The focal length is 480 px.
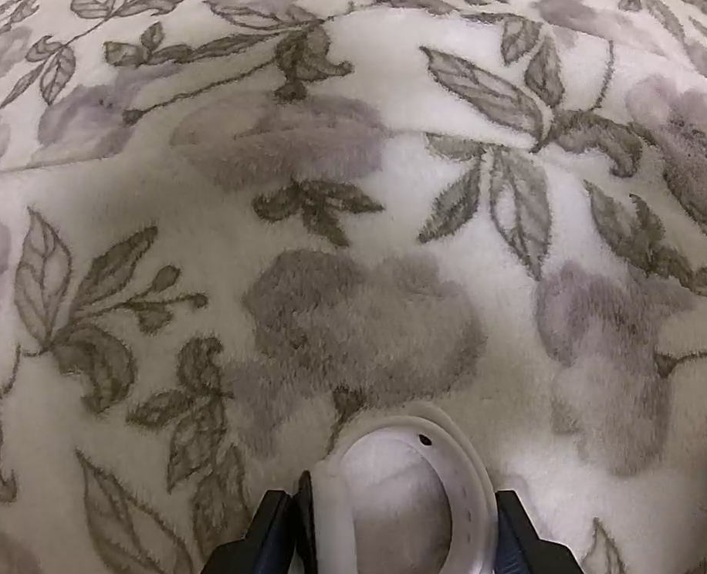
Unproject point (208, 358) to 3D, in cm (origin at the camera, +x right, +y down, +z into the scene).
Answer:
(-4.1, 1.9, 12.9)

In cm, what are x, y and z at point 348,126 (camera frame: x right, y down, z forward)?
(-0.2, -5.5, 15.4)

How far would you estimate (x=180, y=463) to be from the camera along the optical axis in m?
0.119

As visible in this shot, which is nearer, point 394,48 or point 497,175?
point 497,175

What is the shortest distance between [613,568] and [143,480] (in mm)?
141

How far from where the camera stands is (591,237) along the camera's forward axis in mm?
140

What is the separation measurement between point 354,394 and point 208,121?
0.108 m

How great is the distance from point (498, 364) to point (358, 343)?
0.131 ft

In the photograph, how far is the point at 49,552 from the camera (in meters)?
0.108

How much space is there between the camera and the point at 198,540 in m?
0.111

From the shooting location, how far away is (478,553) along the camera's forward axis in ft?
0.301

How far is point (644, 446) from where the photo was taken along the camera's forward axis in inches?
4.66

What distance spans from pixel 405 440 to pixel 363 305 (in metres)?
0.039

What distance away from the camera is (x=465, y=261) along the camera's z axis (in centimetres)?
13.8

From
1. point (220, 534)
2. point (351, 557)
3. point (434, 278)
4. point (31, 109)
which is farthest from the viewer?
point (31, 109)

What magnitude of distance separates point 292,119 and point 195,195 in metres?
0.041

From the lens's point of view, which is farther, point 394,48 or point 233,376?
point 394,48

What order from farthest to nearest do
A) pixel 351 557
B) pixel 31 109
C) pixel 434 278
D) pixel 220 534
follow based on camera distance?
1. pixel 31 109
2. pixel 434 278
3. pixel 220 534
4. pixel 351 557

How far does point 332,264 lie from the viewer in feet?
0.452

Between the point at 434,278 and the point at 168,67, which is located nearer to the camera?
the point at 434,278

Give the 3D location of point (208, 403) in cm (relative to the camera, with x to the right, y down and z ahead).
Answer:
(-4.1, 3.1, 12.5)

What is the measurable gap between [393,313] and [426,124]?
69mm

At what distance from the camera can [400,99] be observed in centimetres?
15.9
